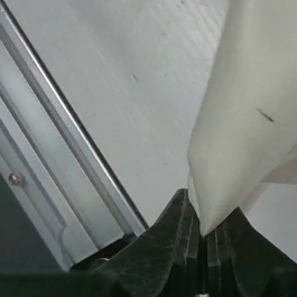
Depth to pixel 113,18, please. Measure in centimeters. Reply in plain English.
Somewhere near 29.2 centimeters.
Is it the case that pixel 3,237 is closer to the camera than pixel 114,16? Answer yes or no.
No
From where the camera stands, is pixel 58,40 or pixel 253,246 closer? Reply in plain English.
The nearer one is pixel 253,246.
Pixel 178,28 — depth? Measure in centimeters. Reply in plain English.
The camera is 27.3 centimeters from pixel 178,28.
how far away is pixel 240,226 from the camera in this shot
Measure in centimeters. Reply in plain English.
Roughly 10.2 centimeters.
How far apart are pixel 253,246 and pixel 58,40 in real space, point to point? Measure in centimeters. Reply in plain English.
The distance is about 25.8 centimeters.
